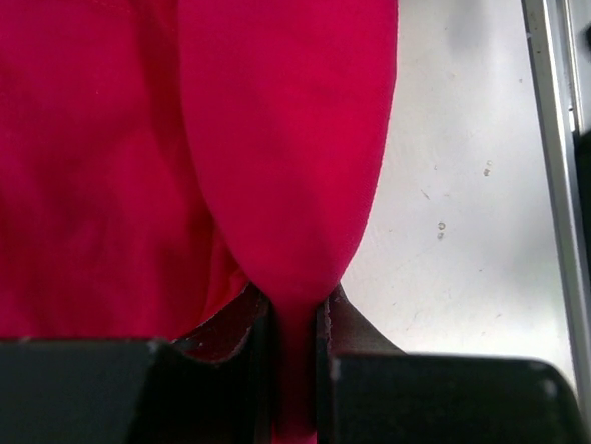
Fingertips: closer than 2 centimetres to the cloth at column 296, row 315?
no
